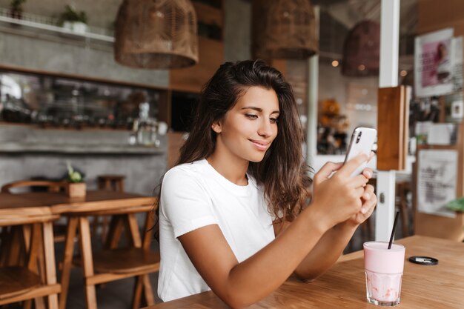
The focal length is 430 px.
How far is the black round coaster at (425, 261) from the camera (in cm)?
126.3
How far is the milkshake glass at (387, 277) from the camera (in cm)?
88.7
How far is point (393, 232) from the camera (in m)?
0.938
